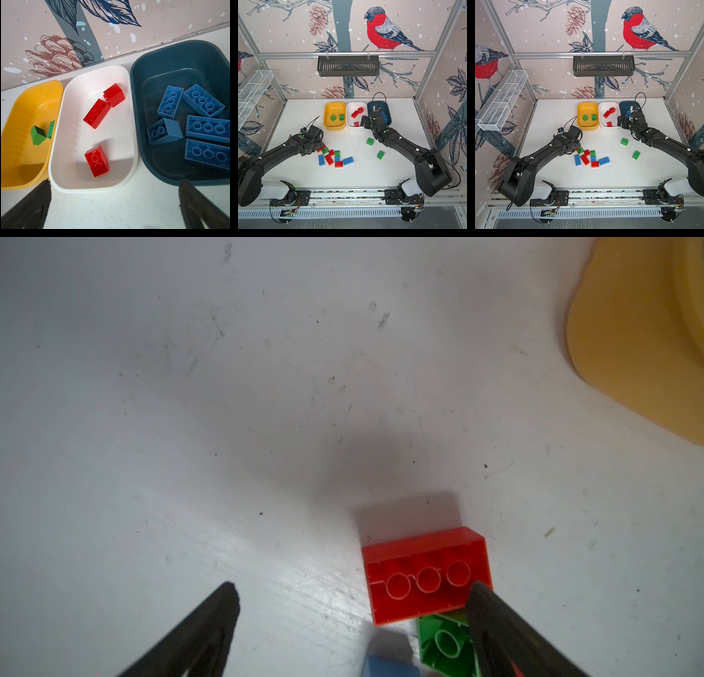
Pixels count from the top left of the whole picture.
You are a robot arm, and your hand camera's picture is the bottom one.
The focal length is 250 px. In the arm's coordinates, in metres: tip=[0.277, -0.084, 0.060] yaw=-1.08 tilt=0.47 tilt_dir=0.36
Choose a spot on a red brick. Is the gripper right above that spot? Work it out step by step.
Red brick: pixel (423, 576)
Where the gripper would land: (342, 543)
Error right in the image ~ 0.039 m
Error up in the image ~ -0.010 m
Image right, in the arm's axes = (cos(yaw), sin(yaw)) = (cos(-1.08), sin(-1.08)) = (0.471, -0.882)
Image up, in the arm's axes = (-sin(yaw), cos(yaw)) = (0.882, 0.471)
Move = error right * image right + error up * image up = 0.039 * (0.471, -0.882) + (-0.010) * (0.882, 0.471) = (0.010, -0.039) m
New position = tip + move = (0.277, -0.084) + (0.010, -0.039) = (0.287, -0.123) m
Length of the move = sqrt(0.010**2 + (-0.039)**2) = 0.040 m
Lined up (within 0.02 m)? 0.040 >= 0.02, so no
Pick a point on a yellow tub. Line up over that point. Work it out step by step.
Yellow tub: pixel (640, 351)
Where the gripper would land: (342, 543)
Error right in the image ~ 0.133 m
Error up in the image ~ 0.092 m
Image right, in the arm's axes = (cos(yaw), sin(yaw)) = (cos(-1.08), sin(-1.08)) = (0.471, -0.882)
Image up, in the arm's axes = (-sin(yaw), cos(yaw)) = (0.882, 0.471)
Move = error right * image right + error up * image up = 0.133 * (0.471, -0.882) + 0.092 * (0.882, 0.471) = (0.144, -0.074) m
New position = tip + move = (0.277, -0.084) + (0.144, -0.074) = (0.421, -0.158) m
Length of the move = sqrt(0.144**2 + (-0.074)**2) = 0.162 m
Already lined up (within 0.02 m)? 0.162 >= 0.02, so no
